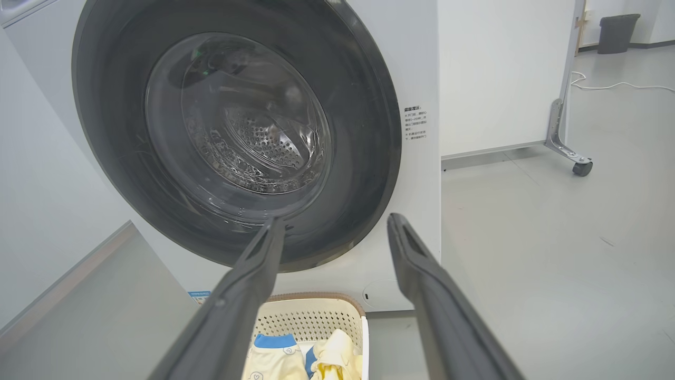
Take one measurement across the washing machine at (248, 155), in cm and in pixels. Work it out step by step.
Physical size ≈ 60.5 cm
Endpoints: (85, 155), (438, 155)
Size in the image = 438 − 85 = 353 px
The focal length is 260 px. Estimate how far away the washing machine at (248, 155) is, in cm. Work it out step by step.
Distance from the camera = focal length × physical size ÷ size in the image = 260 × 60.5 ÷ 353 = 44.6 cm
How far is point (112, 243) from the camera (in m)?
1.20
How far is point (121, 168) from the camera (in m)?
0.43
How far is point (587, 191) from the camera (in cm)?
86.0
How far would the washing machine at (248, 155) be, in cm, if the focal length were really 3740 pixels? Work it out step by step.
Distance from the camera = focal length × physical size ÷ size in the image = 3740 × 60.5 ÷ 353 = 641.0 cm
